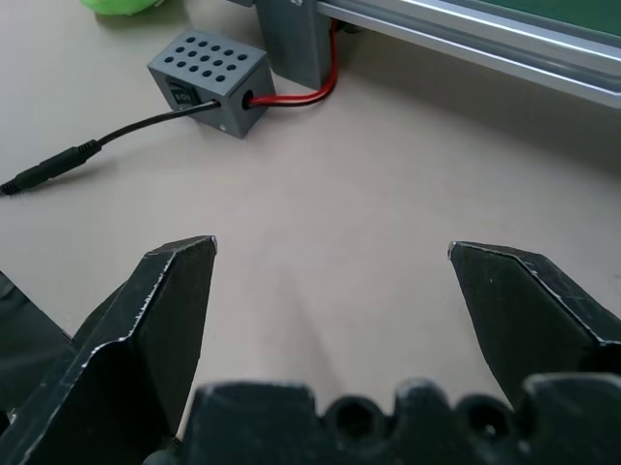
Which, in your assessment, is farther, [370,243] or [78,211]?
[78,211]

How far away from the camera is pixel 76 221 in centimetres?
20.9

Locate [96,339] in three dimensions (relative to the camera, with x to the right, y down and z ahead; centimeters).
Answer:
(-3.1, 1.6, 5.7)

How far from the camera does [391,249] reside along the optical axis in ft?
0.584

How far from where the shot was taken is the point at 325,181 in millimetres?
205

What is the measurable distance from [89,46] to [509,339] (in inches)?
13.31

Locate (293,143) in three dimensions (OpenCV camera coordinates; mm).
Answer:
(-7, -51, 222)

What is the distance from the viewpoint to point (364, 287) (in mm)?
171

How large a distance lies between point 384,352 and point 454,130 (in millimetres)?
130

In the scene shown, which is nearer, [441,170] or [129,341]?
[129,341]

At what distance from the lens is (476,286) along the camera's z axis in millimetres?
90

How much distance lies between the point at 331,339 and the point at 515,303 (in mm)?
96

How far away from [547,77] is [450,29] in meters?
0.046

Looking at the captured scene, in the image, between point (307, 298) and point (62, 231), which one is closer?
point (307, 298)

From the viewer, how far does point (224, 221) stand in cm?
19.8

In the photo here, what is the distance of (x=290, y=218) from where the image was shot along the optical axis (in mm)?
195

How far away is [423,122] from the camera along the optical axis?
0.219 meters
